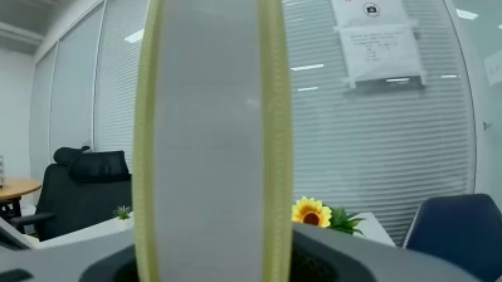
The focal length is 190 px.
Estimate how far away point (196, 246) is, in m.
0.06
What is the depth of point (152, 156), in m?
0.06
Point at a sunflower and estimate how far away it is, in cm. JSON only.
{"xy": [311, 213], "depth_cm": 35.9}
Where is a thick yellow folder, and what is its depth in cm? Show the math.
Position in the image: (211, 159)
Edges: (133, 179), (291, 179)
Size in the image = 291 - 133 = 158 px
Actual size: about 5.4 cm
Distance from the camera = focal length * actual size / size in the image = 190 * 5.4 / 158 = 6.5 cm
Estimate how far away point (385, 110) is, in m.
0.60
